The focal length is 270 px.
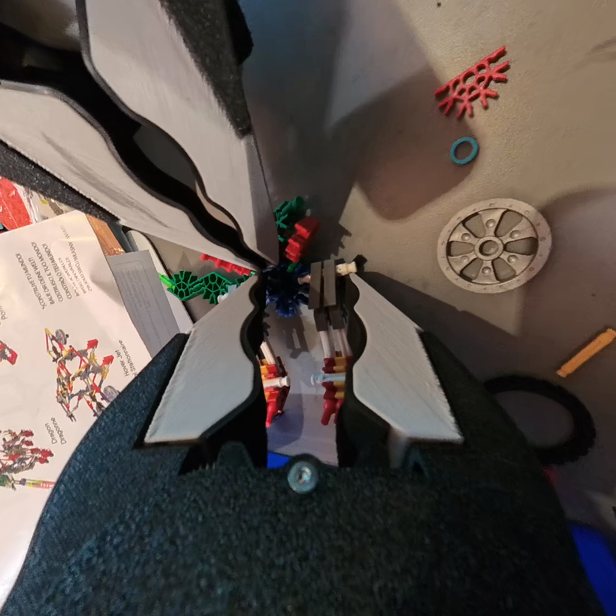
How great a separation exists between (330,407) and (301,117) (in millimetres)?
148

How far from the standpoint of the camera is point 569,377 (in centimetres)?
11.5

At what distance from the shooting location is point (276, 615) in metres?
0.038

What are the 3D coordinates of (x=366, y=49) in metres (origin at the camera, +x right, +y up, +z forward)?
(0.024, 0.109, 0.111)

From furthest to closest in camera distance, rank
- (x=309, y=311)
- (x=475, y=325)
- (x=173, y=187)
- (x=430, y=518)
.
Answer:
(x=309, y=311) > (x=475, y=325) > (x=173, y=187) > (x=430, y=518)

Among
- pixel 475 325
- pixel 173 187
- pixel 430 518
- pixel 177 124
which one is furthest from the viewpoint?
pixel 475 325

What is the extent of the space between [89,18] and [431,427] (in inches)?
4.89

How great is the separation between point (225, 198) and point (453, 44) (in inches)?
3.99

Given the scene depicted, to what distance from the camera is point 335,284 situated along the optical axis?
0.138m

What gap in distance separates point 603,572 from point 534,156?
16.9 centimetres

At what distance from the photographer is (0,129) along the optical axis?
0.076 meters

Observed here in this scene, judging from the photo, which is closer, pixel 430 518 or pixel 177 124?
pixel 430 518

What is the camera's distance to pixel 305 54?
0.124 meters

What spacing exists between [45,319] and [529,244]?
0.211 meters

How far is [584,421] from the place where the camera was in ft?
0.371

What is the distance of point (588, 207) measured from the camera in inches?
3.71

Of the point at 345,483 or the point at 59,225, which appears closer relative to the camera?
the point at 345,483

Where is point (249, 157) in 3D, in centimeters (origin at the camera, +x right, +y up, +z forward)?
(-2.0, 5.1, 9.1)

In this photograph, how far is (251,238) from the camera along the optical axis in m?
0.116

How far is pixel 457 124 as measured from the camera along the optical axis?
10.5 centimetres

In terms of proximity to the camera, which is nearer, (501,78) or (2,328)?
(501,78)

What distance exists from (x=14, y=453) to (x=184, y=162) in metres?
0.161

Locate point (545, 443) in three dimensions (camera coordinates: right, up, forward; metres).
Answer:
(0.113, -0.064, 0.129)
